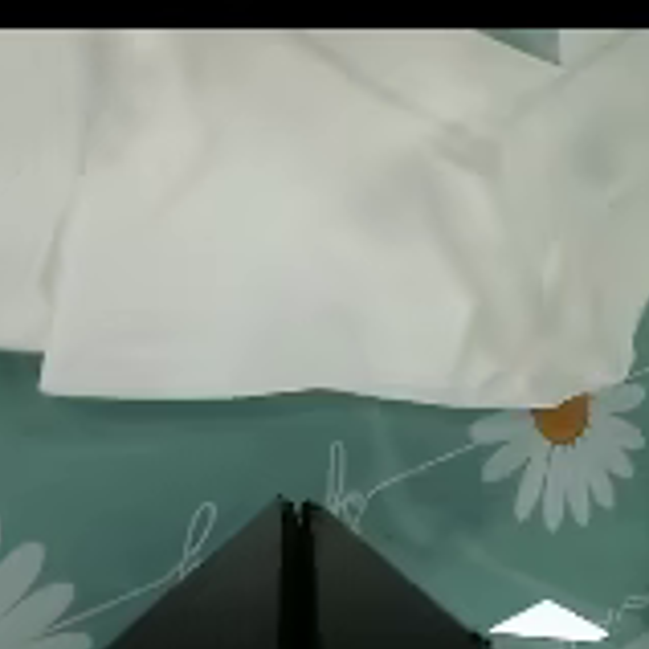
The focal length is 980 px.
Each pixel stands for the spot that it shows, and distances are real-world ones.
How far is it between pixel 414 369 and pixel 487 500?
73 millimetres

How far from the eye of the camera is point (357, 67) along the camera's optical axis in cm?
42.5

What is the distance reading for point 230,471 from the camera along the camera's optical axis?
0.381 meters

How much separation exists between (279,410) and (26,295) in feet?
0.359

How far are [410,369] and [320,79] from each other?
12.9cm

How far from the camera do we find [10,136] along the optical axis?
34.6 cm

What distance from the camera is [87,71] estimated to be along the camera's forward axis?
0.362 meters

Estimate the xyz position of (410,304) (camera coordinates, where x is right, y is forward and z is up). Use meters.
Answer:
(0.038, 0.432, 0.009)

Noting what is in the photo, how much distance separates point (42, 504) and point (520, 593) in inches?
9.08

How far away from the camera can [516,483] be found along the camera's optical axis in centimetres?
45.8

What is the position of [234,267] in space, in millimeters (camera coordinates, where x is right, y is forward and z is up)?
(-35, 389, 22)

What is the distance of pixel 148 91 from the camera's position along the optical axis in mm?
374

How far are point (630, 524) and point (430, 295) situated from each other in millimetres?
169

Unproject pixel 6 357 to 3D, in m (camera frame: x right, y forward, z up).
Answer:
(-0.111, 0.340, -0.011)

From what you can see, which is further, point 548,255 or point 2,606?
point 548,255

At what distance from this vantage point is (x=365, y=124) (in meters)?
0.426

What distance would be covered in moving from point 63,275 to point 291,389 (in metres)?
0.103

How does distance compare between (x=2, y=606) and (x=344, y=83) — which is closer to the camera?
(x=2, y=606)

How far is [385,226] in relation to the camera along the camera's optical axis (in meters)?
0.428

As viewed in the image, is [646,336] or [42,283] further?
[646,336]

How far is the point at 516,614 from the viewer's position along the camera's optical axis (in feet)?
1.483
